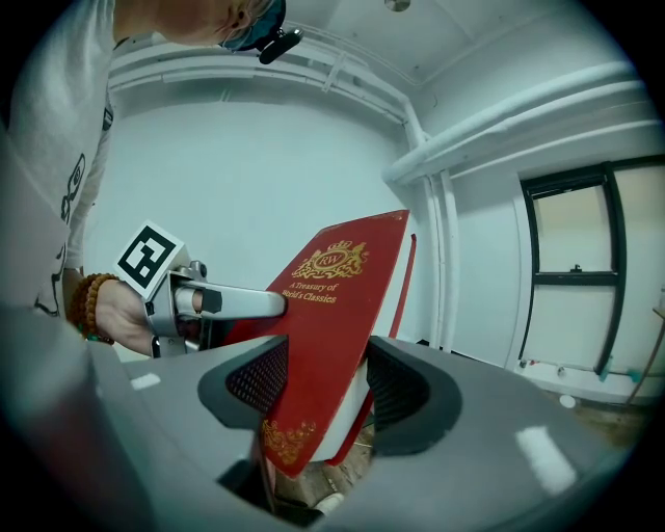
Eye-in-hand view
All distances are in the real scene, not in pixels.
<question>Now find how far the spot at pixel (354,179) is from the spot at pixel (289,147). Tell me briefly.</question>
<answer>My estimate is 2.1 feet.</answer>
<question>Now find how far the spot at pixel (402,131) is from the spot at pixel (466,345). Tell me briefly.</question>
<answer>My estimate is 8.4 feet.</answer>
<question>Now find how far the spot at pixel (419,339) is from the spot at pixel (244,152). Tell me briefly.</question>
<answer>My estimate is 8.6 feet.</answer>
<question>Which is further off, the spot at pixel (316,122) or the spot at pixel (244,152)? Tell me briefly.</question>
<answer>The spot at pixel (316,122), by depth.</answer>
